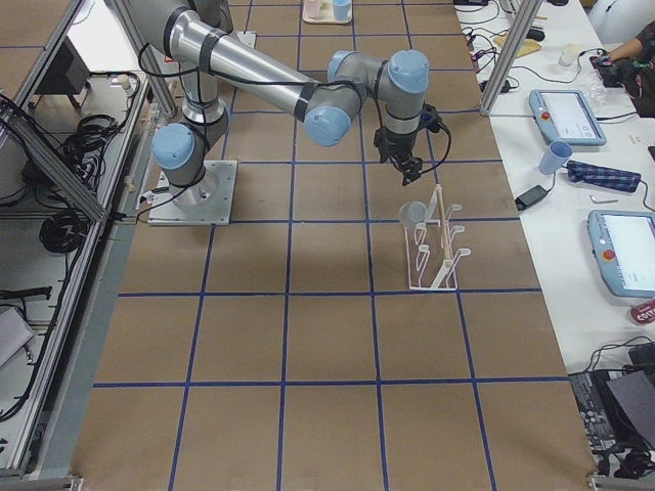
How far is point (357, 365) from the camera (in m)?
0.96
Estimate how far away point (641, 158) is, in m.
1.40
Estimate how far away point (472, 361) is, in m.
0.96
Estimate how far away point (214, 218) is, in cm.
117.5
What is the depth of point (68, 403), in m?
1.67
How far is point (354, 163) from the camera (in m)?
1.29
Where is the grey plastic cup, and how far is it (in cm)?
(412, 213), 101.3 cm
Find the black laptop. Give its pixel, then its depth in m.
(629, 394), 0.881 m
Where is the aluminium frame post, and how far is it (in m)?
(522, 24), 1.112 m
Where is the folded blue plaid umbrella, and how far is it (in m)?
(594, 174), 1.309 m
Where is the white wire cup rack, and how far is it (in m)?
(432, 256), 1.110 m
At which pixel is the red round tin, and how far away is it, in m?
(642, 314), 1.050 m
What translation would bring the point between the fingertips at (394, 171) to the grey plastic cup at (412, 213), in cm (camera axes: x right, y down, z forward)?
5.7, 10.5, 4.1
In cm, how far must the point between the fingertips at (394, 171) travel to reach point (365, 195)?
25.9
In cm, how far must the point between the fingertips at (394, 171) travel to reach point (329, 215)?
29.1
